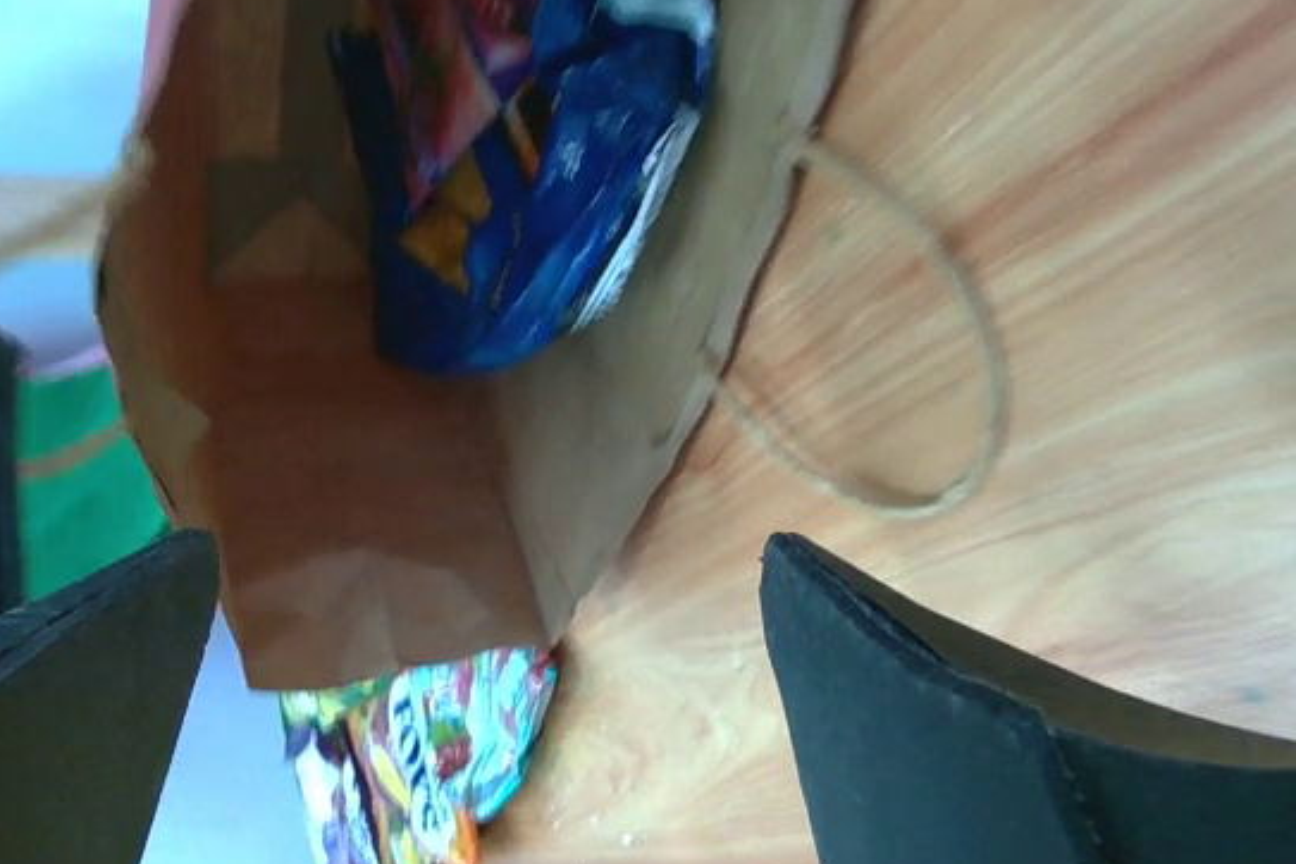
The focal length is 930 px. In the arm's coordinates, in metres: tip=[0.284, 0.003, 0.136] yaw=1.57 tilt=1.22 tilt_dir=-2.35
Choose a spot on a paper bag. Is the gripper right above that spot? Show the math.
Paper bag: pixel (366, 440)
Spot straight below the gripper: (1003, 484)
Gap right in the image ~ -0.269 m
Gap up in the image ~ -0.023 m (measured in the arm's xy plane; from this camera angle, the point appears above the landing spot)
Image right, in the arm's axes = (cos(yaw), sin(yaw)) = (cos(1.57), sin(1.57)) = (0.001, 1.000)
Image up, in the arm's axes = (-sin(yaw), cos(yaw)) = (-1.000, 0.001)
Move = gap right * image right + gap up * image up = -0.269 * (0.001, 1.000) + (-0.023) * (-1.000, 0.001) = (0.023, -0.269) m
Target = tip + move = (0.284, 0.003) + (0.023, -0.269) = (0.307, -0.266) m
Distance to move = sqrt(0.023**2 + (-0.269)**2) = 0.270 m
Lined up (within 0.02 m)? 0.270 >= 0.02, so no
